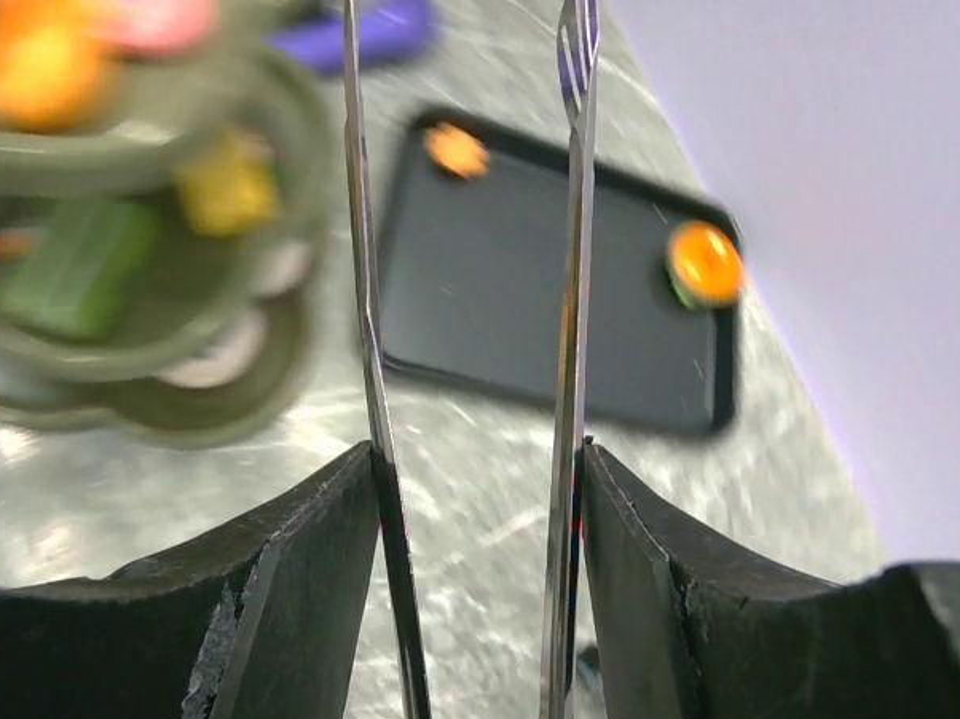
<question>Would a rightward sideways sweep of the gripper, in the camera's view, be the direction that could clip the pink pastry at pixel [147, 27]?</question>
<answer>No</answer>
<question>If the pink pastry at pixel [147, 27] were slid sideways to the nearer side edge of the photo, which edge would it reach, right or left?</question>
<answer>Left</answer>
